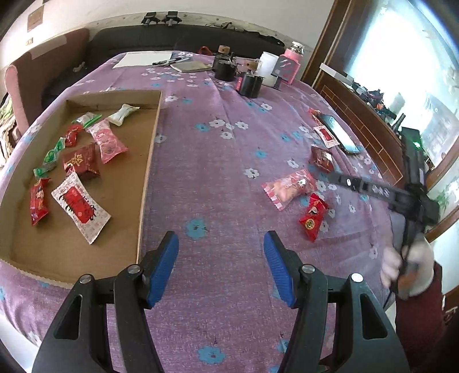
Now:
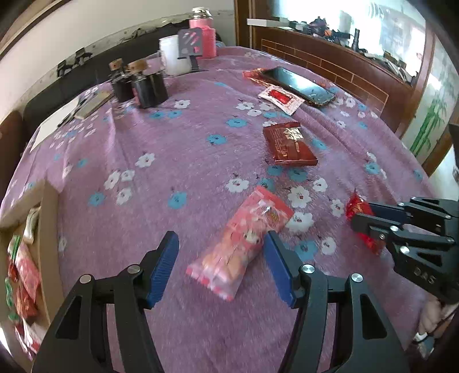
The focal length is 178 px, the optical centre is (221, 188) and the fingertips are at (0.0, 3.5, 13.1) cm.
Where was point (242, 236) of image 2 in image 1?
[296, 181]
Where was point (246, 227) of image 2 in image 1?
[298, 179]
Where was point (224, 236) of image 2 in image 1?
[287, 178]
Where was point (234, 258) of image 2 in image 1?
[291, 187]
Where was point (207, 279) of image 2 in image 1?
[273, 194]
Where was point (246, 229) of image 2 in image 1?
[298, 180]
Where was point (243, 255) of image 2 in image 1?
[295, 188]
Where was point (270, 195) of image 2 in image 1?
[309, 176]
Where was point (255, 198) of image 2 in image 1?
[302, 172]
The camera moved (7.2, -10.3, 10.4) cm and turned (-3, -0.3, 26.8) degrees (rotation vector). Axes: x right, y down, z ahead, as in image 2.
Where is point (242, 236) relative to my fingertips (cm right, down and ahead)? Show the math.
Same point in image 1: (296, 181)
Lens distortion: small
With the camera's turn undone = (296, 181) rotated by (3, 0.3, -26.8) degrees = (284, 138)
Disparity in y = 138 − 236 = -98 px
Pixels from centre = 138 − 188 = -50 px
Depth = (focal length × move down − pixels from centre × move ahead) / disparity = (178 × (-10.3) − (-50) × 10.4) / (-98) = (-1833.4 − (-520)) / (-98) = -1313.4 / (-98) = 13.4 cm
Right of the camera ≈ 1.7 cm
Down from the camera ≈ 3.8 cm
From the fingertips = (right, down, depth) − fingertips = (1.7, 3.8, 13.4) − (0.0, 3.5, 13.1) = (1.7, 0.3, 0.3) cm
Would the fingertips close on that exact spot? yes
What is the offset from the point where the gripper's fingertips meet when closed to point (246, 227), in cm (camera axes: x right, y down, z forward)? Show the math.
Same point in image 1: (298, 179)
Lens distortion: too large to triangulate
Estimated depth ≈ 13.0 cm
Right of the camera ≈ 1.9 cm
Down from the camera ≈ 3.0 cm
From the fingertips = (right, down, depth) − fingertips = (1.9, 3.0, 13.0) − (0.0, 3.5, 13.1) = (1.9, -0.5, -0.1) cm
Would the fingertips close on that exact spot? yes
